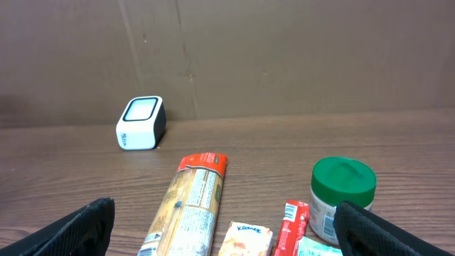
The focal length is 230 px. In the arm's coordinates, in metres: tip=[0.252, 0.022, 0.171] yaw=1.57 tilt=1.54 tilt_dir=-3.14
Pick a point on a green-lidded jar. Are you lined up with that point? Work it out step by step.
Green-lidded jar: pixel (343, 178)
Where the gripper would land if it went straight down: below the picture
Error right in the picture ≈ 0.118 m
Error up in the picture ≈ 0.131 m
Picture right, in the arm's axes = (cos(yaw), sin(yaw)) = (cos(1.57), sin(1.57)) = (0.001, 1.000)
Picture up, in the arm's axes = (-sin(yaw), cos(yaw)) = (-1.000, 0.001)
Move = error right × picture right + error up × picture up = 0.118 × (0.001, 1.000) + 0.131 × (-1.000, 0.001) = (-0.131, 0.118) m
New position = tip + move = (0.252, 0.022) + (-0.131, 0.118) = (0.121, 0.140) m
Distance to move = √((-0.131)² + 0.118²) = 0.176 m
Lined up (within 0.02 m)? 0.176 ≥ 0.02, so no
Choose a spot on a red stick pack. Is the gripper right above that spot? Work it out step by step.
Red stick pack: pixel (293, 230)
Where the gripper would land if it went straight down: below the picture
Error right in the picture ≈ 0.065 m
Error up in the picture ≈ 0.128 m
Picture right, in the arm's axes = (cos(yaw), sin(yaw)) = (cos(1.57), sin(1.57)) = (0.001, 1.000)
Picture up, in the arm's axes = (-sin(yaw), cos(yaw)) = (-1.000, 0.001)
Move = error right × picture right + error up × picture up = 0.065 × (0.001, 1.000) + 0.128 × (-1.000, 0.001) = (-0.128, 0.065) m
New position = tip + move = (0.252, 0.022) + (-0.128, 0.065) = (0.124, 0.087) m
Distance to move = √((-0.128)² + 0.065²) = 0.144 m
Lined up (within 0.02 m)? 0.144 ≥ 0.02, so no
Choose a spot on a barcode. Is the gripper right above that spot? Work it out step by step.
Barcode: pixel (291, 208)
Where the gripper would land if it went straight down: below the picture
Error right in the picture ≈ 0.072 m
Error up in the picture ≈ 0.162 m
Picture right, in the arm's axes = (cos(yaw), sin(yaw)) = (cos(1.57), sin(1.57)) = (0.001, 1.000)
Picture up, in the arm's axes = (-sin(yaw), cos(yaw)) = (-1.000, 0.001)
Move = error right × picture right + error up × picture up = 0.072 × (0.001, 1.000) + 0.162 × (-1.000, 0.001) = (-0.162, 0.072) m
New position = tip + move = (0.252, 0.022) + (-0.162, 0.072) = (0.090, 0.094) m
Distance to move = √((-0.162)² + 0.072²) = 0.177 m
Lined up (within 0.02 m)? 0.177 ≥ 0.02, so no
